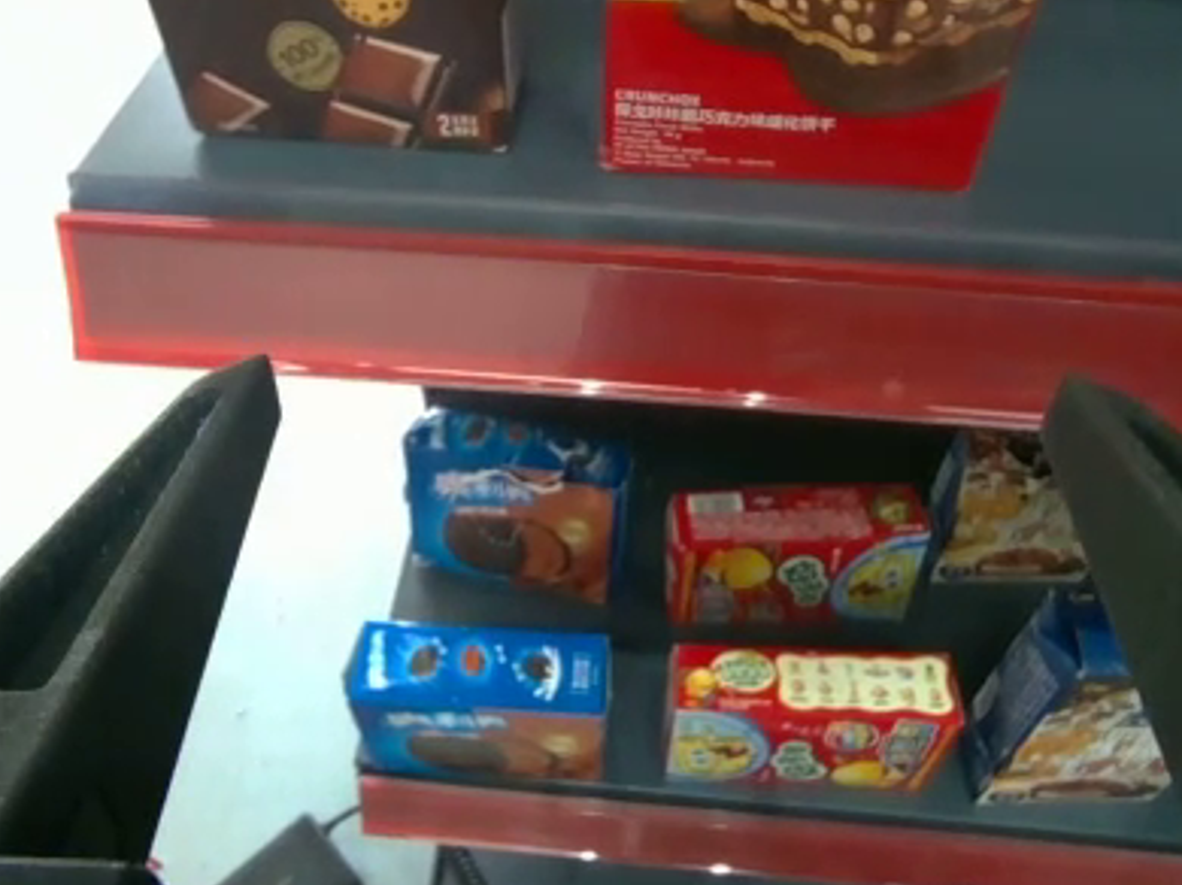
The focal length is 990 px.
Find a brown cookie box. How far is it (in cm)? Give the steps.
Location: (328, 1)
Edge pixels: (159, 25), (510, 25)
Size in pixels = 510 − 159 = 351 px
Actual size ≈ 9.3 cm
Distance = focal length × actual size ÷ size in pixels = 990 × 9.3 ÷ 351 = 26.2 cm
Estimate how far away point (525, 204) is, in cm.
26.0
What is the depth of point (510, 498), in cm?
62.7
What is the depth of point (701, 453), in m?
0.638
